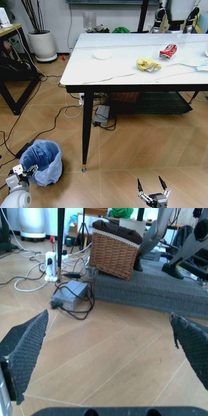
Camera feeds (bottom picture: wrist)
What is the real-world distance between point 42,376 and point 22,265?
108.8 cm

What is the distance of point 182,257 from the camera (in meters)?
1.094

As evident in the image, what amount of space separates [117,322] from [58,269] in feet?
1.892

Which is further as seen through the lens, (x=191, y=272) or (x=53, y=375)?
(x=191, y=272)

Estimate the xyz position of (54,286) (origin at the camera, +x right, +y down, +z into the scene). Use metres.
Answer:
(-0.370, -0.144, 1.017)

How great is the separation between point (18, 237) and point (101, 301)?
2104mm

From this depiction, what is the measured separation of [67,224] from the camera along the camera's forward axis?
236.9 cm

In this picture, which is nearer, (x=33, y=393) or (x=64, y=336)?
(x=33, y=393)

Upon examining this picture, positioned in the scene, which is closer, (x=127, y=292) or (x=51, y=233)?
(x=127, y=292)

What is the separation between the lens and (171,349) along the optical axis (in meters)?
0.672

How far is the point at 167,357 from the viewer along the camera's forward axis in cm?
62.8

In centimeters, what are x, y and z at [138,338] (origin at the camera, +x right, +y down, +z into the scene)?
(17.1, 9.7, 69.9)

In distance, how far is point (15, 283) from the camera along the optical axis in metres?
0.958

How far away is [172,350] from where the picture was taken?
0.670 metres

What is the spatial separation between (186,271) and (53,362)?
1424mm

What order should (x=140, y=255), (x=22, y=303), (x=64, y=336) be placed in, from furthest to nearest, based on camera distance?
1. (x=140, y=255)
2. (x=22, y=303)
3. (x=64, y=336)

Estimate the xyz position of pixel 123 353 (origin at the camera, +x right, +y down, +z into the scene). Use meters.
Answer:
(0.084, 0.135, 0.606)

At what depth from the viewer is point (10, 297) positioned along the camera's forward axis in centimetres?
80.8

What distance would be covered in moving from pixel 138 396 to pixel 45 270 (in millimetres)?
1087

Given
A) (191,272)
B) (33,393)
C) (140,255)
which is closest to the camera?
(33,393)

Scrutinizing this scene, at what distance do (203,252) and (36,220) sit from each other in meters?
2.358

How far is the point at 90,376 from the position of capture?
1.634 ft

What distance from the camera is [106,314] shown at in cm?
82.7
